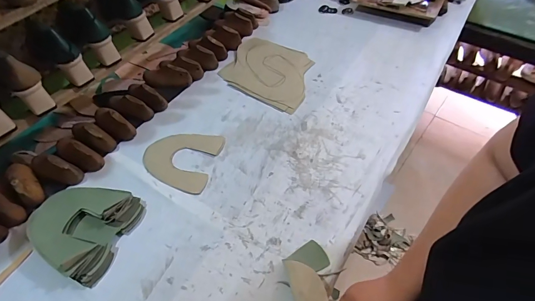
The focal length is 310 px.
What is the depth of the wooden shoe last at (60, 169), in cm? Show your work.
Edge pixels: (31, 161), (83, 178)
Actual span ≈ 11.9 cm
Apparent span = √((83 - 31)² + (178 - 161)²) = 55 px
Distance = focal length × actual span / apparent span = 310 × 11.9 / 55 = 67.1 cm
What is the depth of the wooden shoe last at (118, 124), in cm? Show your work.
Edge pixels: (96, 110), (133, 138)
Actual span ≈ 11.0 cm
Apparent span = √((133 - 96)² + (138 - 110)²) = 46 px
Distance = focal length × actual span / apparent span = 310 × 11.0 / 46 = 74.1 cm
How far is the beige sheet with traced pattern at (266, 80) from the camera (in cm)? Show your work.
Edge pixels: (221, 68), (299, 106)
Actual span ≈ 23.7 cm
Apparent span = √((299 - 221)² + (106 - 68)²) = 87 px
Distance = focal length × actual span / apparent span = 310 × 23.7 / 87 = 84.4 cm
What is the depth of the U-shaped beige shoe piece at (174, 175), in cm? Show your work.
Edge pixels: (144, 152), (220, 152)
Actual span ≈ 17.4 cm
Apparent span = 220 - 144 = 76 px
Distance = focal length × actual span / apparent span = 310 × 17.4 / 76 = 71.0 cm
